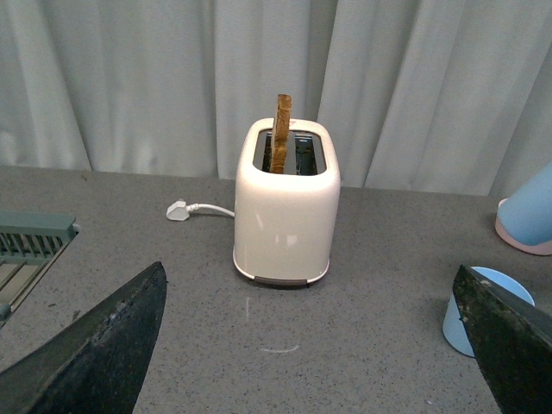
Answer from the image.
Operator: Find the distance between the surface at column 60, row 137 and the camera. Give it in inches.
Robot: approximately 26.3in
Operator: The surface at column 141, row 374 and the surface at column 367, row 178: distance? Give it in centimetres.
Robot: approximately 66.2cm
